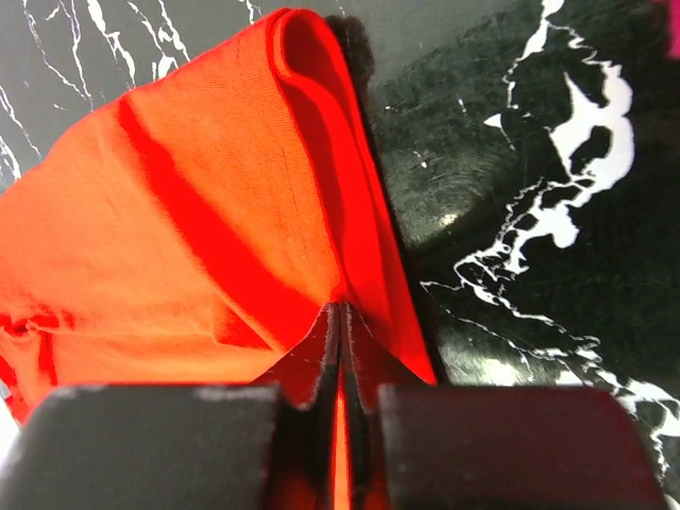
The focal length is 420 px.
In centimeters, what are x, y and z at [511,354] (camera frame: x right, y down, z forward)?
(5.0, 2.8, 12.4)

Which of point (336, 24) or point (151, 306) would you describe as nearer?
point (336, 24)

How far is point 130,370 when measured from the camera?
0.30 metres

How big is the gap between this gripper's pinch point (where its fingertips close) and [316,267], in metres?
0.02

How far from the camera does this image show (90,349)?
328 millimetres

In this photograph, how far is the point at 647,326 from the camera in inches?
3.97

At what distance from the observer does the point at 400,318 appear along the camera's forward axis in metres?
0.14

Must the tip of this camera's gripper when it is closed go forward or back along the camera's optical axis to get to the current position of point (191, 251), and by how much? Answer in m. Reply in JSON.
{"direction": "forward", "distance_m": 0.025}

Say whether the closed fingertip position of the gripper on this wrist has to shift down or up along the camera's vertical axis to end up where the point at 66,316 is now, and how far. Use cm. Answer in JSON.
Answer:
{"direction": "down", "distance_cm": 2.5}

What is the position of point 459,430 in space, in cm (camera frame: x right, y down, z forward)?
(0.9, 1.3, 3.2)

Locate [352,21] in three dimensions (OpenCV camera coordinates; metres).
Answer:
(0.002, -0.066, 0.115)

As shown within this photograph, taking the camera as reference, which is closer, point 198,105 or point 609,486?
point 609,486

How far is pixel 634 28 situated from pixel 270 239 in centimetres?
12.4

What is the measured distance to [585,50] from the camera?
0.290 feet

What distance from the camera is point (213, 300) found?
0.20 meters

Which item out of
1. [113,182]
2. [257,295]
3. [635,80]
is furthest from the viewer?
[113,182]

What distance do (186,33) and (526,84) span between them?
12.2cm

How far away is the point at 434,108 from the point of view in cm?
11.1

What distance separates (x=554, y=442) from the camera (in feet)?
0.10

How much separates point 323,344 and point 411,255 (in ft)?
0.14

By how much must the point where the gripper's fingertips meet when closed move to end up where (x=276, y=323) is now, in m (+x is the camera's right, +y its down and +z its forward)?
(-0.026, 0.007, 0.022)

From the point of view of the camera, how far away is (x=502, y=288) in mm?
119

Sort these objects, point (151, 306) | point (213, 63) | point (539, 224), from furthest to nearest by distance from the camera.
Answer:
point (151, 306) > point (213, 63) > point (539, 224)

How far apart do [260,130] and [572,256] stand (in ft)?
0.33

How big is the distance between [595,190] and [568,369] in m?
0.05

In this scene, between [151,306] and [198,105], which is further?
[151,306]
